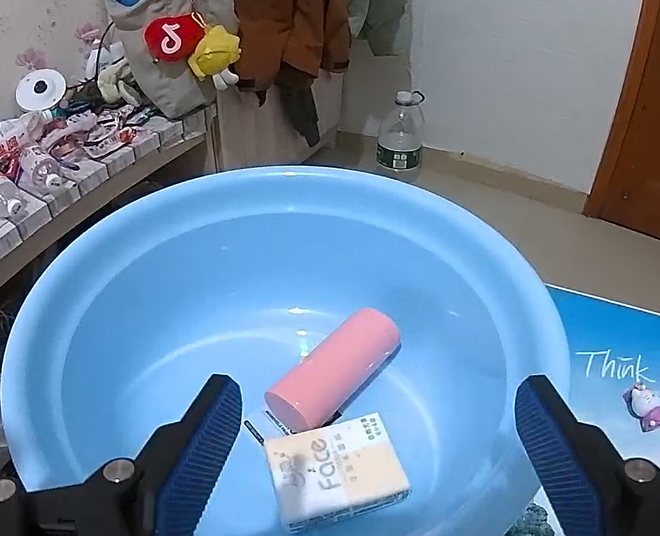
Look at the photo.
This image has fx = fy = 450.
Q1. Which is farther away in this picture, the spot at <278, 153> or the Face tissue pack located at <337, 470>?
A1. spot at <278, 153>

Q2. Estimate the camera's range to the spot at <118, 391>. (in inches)
A2. 9.3

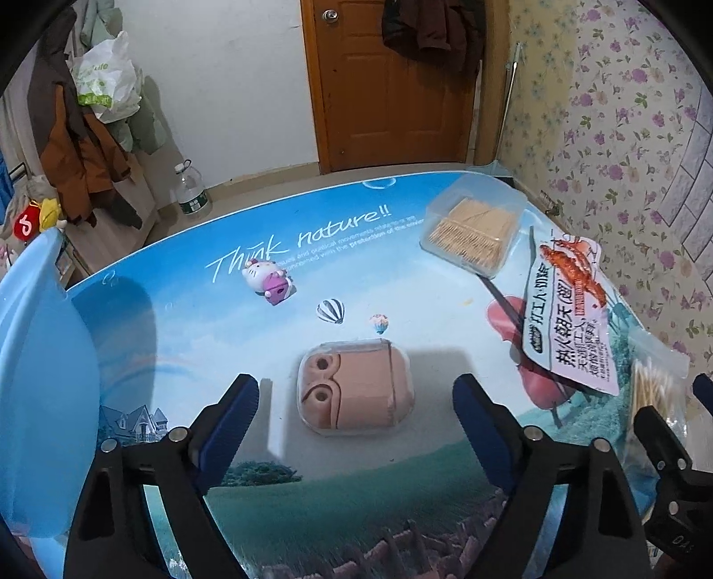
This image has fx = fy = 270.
Q3. Which is farther away in this picture, the toothpick box located at <473, 227> or the spot at <444, 369>?
A3. toothpick box located at <473, 227>

Q4. Estimate the camera's range to the spot at <277, 120>. (in inches)
A4. 44.5

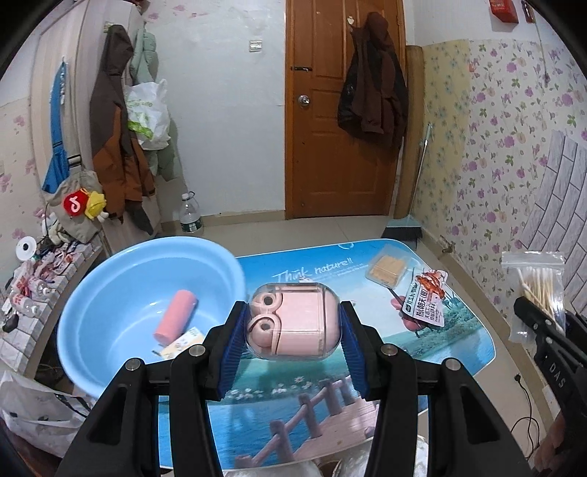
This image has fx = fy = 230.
Q5. Which is farther away in this picture, the spot at <423, 213> or the desk located at <458, 345>?
A5. spot at <423, 213>

Q6. Estimate the camera's range to the spot at <174, 141>. (in inches)
A6. 51.2

